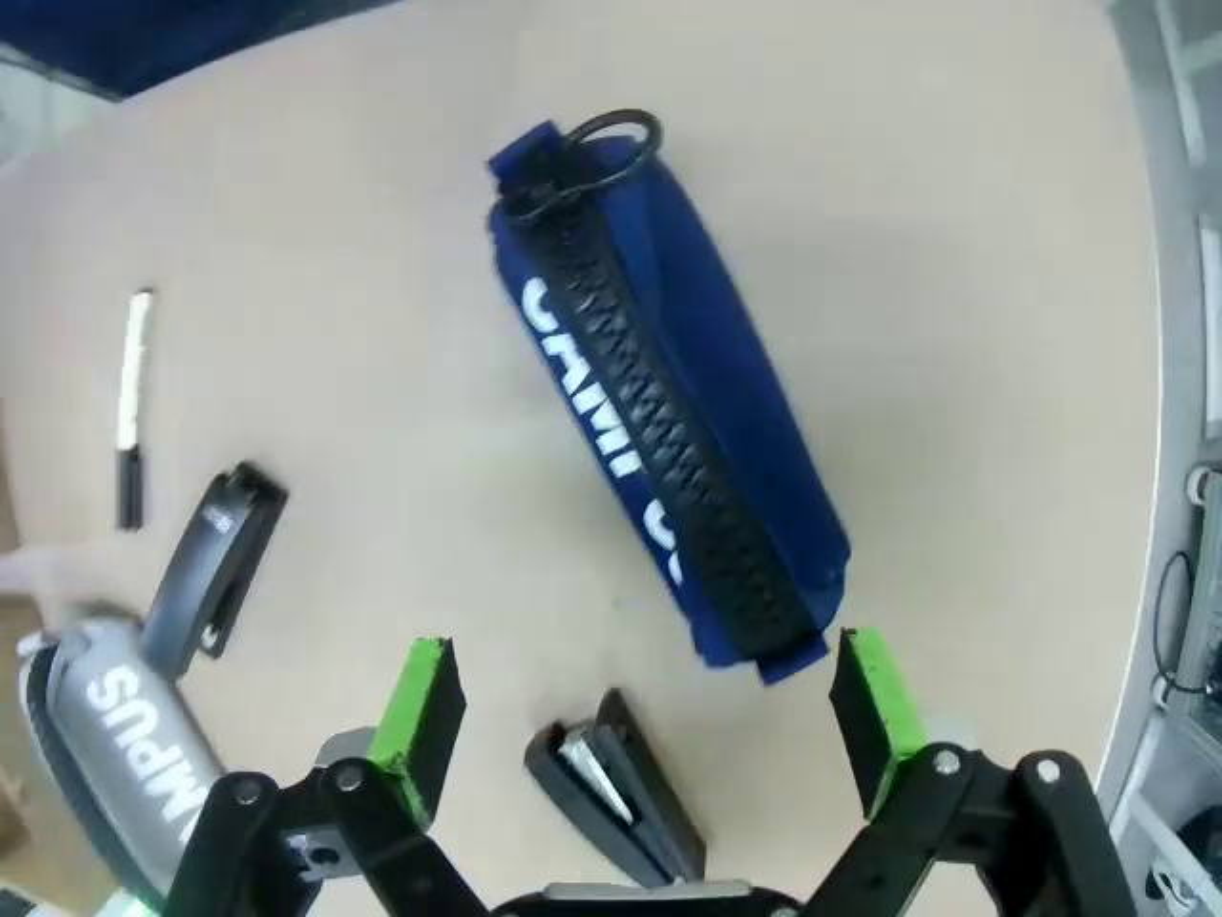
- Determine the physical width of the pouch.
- 0.084 m.
